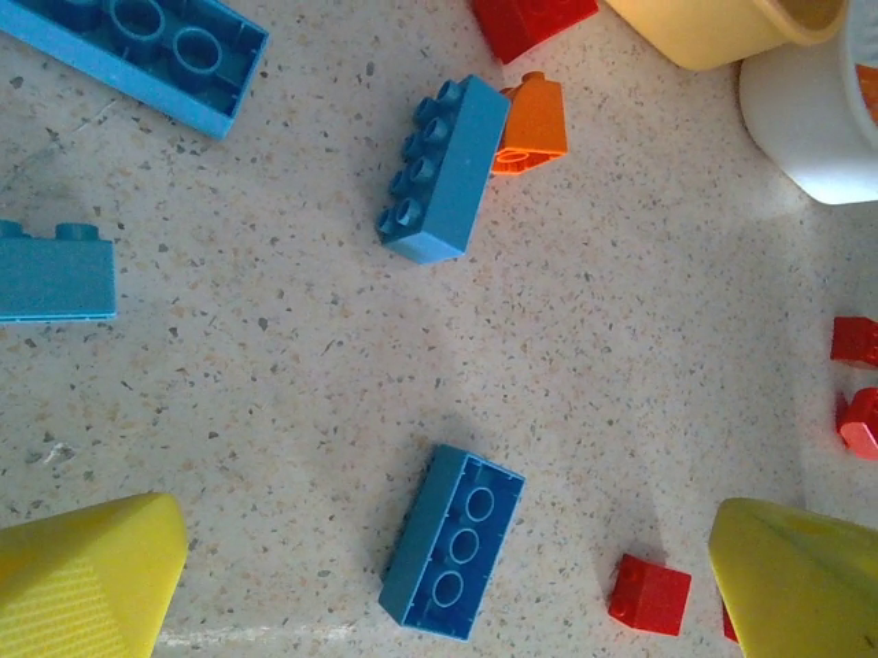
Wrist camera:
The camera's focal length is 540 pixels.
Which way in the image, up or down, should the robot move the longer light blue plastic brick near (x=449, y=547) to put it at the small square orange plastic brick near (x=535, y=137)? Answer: up
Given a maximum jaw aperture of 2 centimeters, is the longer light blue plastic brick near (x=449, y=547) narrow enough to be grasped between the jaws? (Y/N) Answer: N.
